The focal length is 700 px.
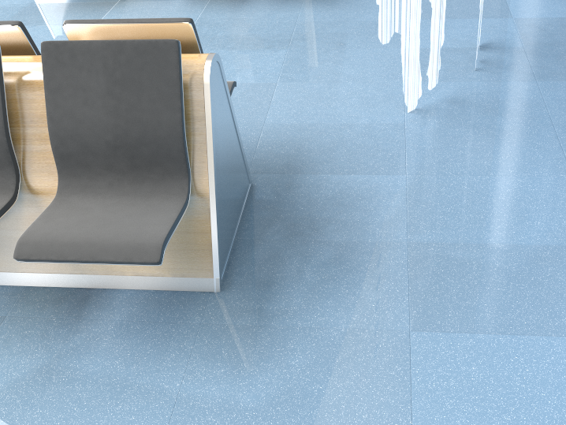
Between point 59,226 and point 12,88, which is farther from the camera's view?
point 12,88

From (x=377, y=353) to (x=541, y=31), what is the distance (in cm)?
298

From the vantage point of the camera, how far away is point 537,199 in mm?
2967

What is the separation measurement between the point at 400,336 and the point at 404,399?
0.27m

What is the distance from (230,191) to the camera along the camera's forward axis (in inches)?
111

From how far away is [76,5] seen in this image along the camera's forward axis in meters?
5.48

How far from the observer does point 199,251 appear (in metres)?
2.61

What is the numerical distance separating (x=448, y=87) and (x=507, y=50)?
64 centimetres

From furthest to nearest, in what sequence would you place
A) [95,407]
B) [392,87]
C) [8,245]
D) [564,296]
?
[392,87], [8,245], [564,296], [95,407]

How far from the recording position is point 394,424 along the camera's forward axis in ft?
6.91

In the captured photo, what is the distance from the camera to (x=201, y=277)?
104 inches

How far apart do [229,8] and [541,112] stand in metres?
2.59

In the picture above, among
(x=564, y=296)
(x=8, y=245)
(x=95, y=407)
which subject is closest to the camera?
(x=95, y=407)

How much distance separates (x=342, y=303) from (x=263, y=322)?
294 mm

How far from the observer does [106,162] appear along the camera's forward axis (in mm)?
2519

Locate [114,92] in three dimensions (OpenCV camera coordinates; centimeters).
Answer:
(-58, -41, 242)

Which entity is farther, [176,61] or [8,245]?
[8,245]

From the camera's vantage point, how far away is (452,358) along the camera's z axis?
7.52 ft

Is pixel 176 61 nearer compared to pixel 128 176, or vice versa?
pixel 176 61

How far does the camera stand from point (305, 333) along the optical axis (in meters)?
2.44

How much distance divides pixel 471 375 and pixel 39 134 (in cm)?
173

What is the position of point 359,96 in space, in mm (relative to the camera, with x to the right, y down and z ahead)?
(424, -646, 3869)

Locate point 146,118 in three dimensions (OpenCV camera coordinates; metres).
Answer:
(-0.47, -0.32, 2.43)
